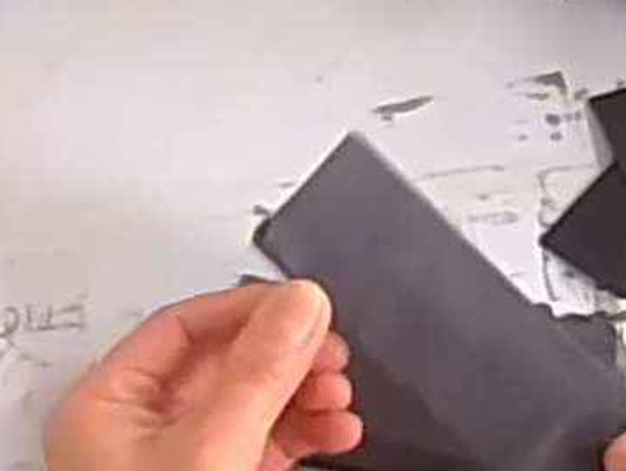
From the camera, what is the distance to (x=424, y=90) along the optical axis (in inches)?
23.86

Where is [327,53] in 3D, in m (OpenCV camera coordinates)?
(0.006, -0.081, 0.612)

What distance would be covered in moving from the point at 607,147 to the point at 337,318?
0.234m

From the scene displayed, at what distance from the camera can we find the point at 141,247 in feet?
1.892

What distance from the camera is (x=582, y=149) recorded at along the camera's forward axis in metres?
0.590

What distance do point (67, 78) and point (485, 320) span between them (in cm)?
28.5

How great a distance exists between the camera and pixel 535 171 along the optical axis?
0.589 metres

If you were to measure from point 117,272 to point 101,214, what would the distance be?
0.028m

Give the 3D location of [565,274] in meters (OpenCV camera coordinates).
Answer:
(0.104, 0.016, 0.572)

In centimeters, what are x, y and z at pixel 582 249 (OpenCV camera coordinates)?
(11.2, 0.6, 57.5)

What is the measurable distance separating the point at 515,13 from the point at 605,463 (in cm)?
28.2

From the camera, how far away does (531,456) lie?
0.393m

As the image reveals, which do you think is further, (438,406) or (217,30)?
(217,30)

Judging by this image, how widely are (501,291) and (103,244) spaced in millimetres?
232

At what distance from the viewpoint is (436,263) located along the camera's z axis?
39.7 centimetres

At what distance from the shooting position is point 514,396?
394mm

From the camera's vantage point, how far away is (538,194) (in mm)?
585

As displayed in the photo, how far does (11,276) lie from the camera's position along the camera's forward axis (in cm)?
57.1

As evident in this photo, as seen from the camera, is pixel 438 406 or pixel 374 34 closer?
pixel 438 406

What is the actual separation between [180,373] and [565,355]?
111mm
